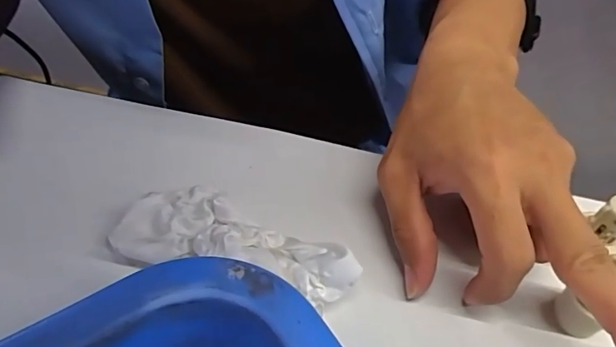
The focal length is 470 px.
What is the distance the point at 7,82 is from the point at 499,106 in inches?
11.29

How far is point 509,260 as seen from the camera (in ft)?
0.599

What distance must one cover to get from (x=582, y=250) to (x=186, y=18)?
254mm

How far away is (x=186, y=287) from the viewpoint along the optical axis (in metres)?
0.169

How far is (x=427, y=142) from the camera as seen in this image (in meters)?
0.213

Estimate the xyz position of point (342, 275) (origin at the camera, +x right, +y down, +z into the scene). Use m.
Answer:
(0.015, 0.044, 0.204)

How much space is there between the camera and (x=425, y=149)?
0.213 metres

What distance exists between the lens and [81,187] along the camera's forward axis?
0.982 ft

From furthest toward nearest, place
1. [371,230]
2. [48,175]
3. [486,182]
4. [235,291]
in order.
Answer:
1. [48,175]
2. [371,230]
3. [486,182]
4. [235,291]

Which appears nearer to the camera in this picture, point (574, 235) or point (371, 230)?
point (574, 235)

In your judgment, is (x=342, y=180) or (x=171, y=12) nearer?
(x=342, y=180)

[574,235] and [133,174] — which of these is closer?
[574,235]

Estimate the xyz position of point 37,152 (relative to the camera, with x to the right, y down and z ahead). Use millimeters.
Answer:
(-166, -13, 290)

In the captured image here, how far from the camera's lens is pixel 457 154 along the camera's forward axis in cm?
19.9

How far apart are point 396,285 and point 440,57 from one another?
0.118 m

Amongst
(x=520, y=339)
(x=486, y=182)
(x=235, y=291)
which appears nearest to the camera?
(x=235, y=291)

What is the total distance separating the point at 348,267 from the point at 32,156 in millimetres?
210

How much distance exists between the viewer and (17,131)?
287 mm

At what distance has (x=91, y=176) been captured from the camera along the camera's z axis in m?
0.299

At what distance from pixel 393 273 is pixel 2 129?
0.243m

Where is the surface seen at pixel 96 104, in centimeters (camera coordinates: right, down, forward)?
(-13.5, -4.4, 30.2)

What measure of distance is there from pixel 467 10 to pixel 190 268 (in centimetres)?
20.1

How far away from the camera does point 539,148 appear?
192 mm
